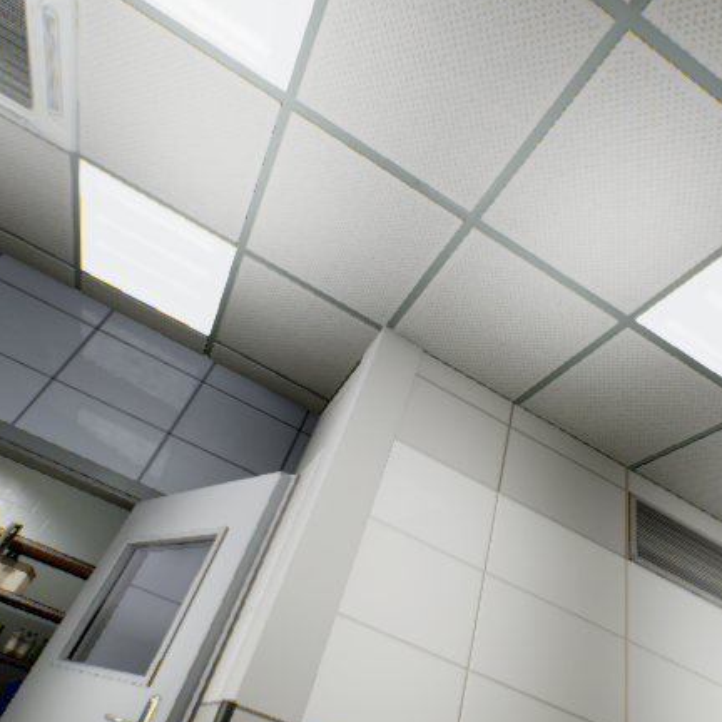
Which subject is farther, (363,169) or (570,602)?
(570,602)

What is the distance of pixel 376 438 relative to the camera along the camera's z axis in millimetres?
2939

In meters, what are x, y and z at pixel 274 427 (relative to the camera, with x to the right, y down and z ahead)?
(-0.65, 0.52, 4.18)

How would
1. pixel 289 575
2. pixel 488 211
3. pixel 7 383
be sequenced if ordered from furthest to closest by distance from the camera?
pixel 7 383, pixel 488 211, pixel 289 575

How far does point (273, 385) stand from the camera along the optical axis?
4.26m

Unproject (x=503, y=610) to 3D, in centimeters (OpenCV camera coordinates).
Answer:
(77, 134, 272)

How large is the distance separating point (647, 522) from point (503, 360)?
1.55 m

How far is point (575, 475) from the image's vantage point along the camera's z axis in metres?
3.43

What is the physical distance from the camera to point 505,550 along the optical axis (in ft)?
9.57

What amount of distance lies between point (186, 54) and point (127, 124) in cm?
58

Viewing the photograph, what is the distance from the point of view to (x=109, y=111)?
9.50 feet

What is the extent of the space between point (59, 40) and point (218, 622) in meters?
2.67

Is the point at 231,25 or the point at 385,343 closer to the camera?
the point at 231,25

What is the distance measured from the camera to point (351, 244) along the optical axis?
300 cm

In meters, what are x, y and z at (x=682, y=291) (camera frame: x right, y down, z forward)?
(1.59, -0.34, 2.54)

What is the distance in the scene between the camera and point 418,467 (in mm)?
2986

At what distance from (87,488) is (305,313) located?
1805mm

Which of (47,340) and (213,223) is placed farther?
(47,340)

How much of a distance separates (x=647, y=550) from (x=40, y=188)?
14.6 feet

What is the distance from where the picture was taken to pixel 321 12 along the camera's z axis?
223 cm

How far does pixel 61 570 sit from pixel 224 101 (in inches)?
234

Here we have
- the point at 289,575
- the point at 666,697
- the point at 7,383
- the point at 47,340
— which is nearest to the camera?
the point at 289,575

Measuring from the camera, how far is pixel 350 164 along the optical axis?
8.72 feet
